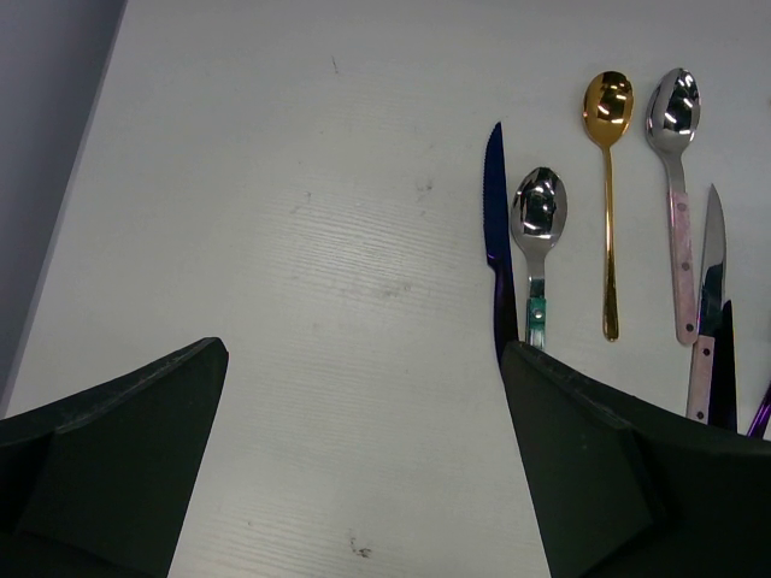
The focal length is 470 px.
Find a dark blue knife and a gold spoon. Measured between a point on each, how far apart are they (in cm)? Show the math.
Dark blue knife: at (494, 187), depth ≈ 36.5 cm
Gold spoon: at (608, 99), depth ≈ 35.6 cm
Gap in the image plane ≈ 10.8 cm
Depth gap = 36.5 − 35.6 = 0.9 cm
Straight-line distance = √(gap in the image plane² + depth gap²) = √(10.8² + 0.9²) = 10.8 cm
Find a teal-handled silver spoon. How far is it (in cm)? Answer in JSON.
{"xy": [539, 210], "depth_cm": 34.1}
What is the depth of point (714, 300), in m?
0.347
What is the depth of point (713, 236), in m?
0.356
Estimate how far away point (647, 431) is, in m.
0.076
